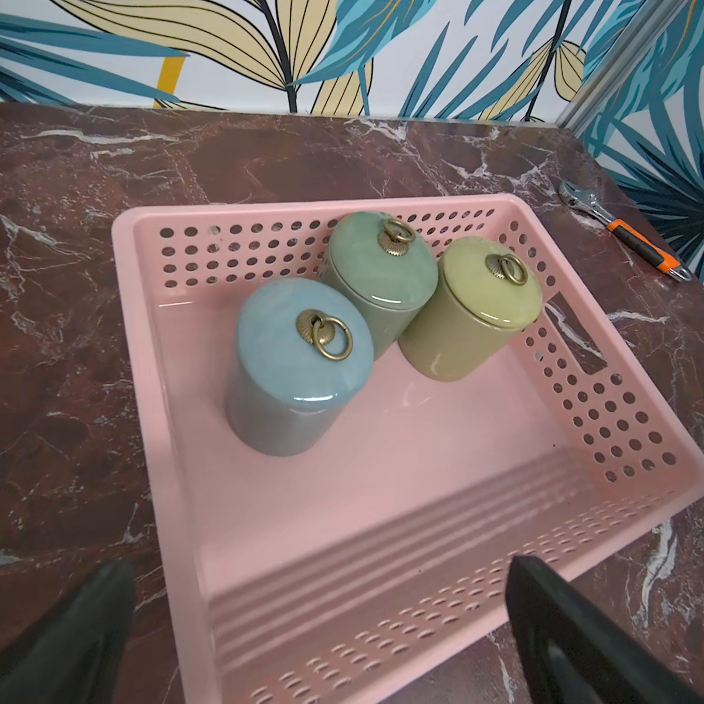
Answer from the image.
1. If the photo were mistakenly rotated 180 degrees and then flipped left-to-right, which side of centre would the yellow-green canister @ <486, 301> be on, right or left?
Right.
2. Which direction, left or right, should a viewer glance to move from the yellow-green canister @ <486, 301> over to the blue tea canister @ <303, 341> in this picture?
Left.
